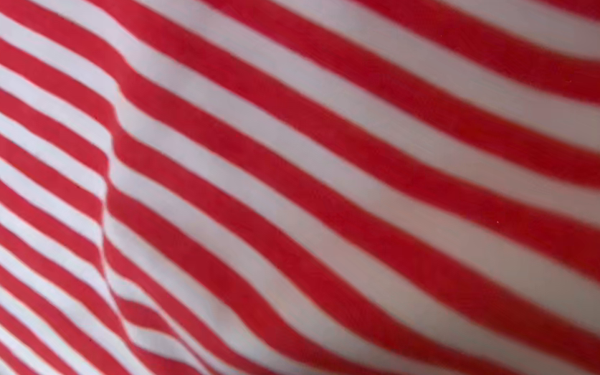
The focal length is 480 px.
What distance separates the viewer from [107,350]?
9.8 centimetres

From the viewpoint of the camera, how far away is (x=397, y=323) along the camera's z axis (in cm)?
8.1

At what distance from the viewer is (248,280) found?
85 mm

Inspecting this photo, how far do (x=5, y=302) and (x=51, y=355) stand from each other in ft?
0.052

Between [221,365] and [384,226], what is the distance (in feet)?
0.123

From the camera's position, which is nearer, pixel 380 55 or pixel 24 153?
pixel 380 55

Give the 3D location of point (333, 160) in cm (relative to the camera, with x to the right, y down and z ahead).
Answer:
(0.5, -0.4, 7.7)

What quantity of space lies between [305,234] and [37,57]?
0.059m

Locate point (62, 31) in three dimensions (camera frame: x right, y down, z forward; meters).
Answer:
(-0.044, -0.027, 0.081)

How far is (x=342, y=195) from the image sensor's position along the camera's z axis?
79mm

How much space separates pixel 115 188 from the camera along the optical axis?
8.4 cm

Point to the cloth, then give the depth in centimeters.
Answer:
(168, 87), 7.6 centimeters

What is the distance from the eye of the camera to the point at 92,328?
0.097m

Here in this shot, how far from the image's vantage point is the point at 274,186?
0.080m

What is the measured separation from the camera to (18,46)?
0.276ft

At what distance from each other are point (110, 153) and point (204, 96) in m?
0.023

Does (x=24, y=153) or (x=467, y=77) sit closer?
(x=467, y=77)
